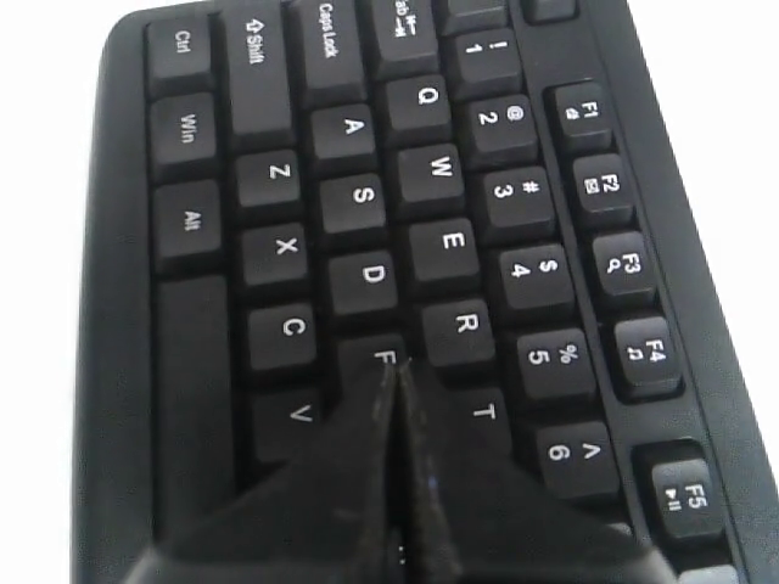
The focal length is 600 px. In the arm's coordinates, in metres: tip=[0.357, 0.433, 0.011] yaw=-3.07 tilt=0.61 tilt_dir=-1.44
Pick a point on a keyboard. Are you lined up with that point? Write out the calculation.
Keyboard: at (338, 185)
Going straight down, the gripper lands at: (396, 434)
Error right in the image ≈ -0.015 m
Error up in the image ≈ 0.055 m
Image right, in the arm's axes = (cos(yaw), sin(yaw)) = (cos(-3.07), sin(-3.07)) = (-0.997, -0.072)
Image up, in the arm's axes = (-sin(yaw), cos(yaw)) = (0.072, -0.997)
Move = error right × image right + error up × image up = -0.015 × (-0.997, -0.072) + 0.055 × (0.072, -0.997) = (0.019, -0.054) m
Target = tip + move = (0.357, 0.433) + (0.019, -0.054) = (0.376, 0.379) m
Length of the move = √(0.019² + (-0.054)²) = 0.057 m
Lined up (within 0.02 m)? 0.057 ≥ 0.02, so no
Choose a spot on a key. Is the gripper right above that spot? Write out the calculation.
Key: at (183, 128)
Going straight down, the gripper lands at: (396, 434)
Error right in the image ≈ -0.054 m
Error up in the image ≈ 0.071 m
Image right, in the arm's axes = (cos(yaw), sin(yaw)) = (cos(-3.07), sin(-3.07)) = (-0.997, -0.072)
Image up, in the arm's axes = (-sin(yaw), cos(yaw)) = (0.072, -0.997)
Move = error right × image right + error up × image up = -0.054 × (-0.997, -0.072) + 0.071 × (0.072, -0.997) = (0.059, -0.067) m
Target = tip + move = (0.357, 0.433) + (0.059, -0.067) = (0.416, 0.366) m
Length of the move = √(0.059² + (-0.067)²) = 0.089 m
Lined up (within 0.02 m)? 0.089 ≥ 0.02, so no
